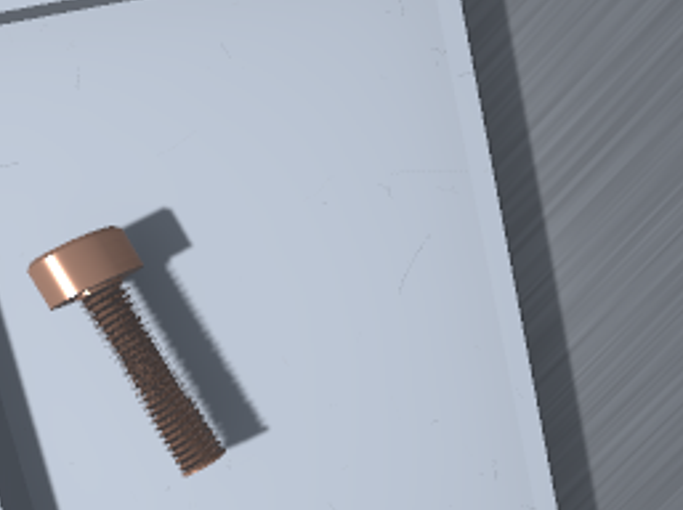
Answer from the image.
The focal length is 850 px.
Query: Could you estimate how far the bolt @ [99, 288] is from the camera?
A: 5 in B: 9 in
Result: B
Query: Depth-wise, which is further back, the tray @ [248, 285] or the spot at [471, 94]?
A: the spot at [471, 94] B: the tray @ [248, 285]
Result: B
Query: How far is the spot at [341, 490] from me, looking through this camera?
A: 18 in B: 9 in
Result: B
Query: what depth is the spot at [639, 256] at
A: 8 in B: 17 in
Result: A
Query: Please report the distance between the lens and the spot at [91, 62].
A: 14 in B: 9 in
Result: B
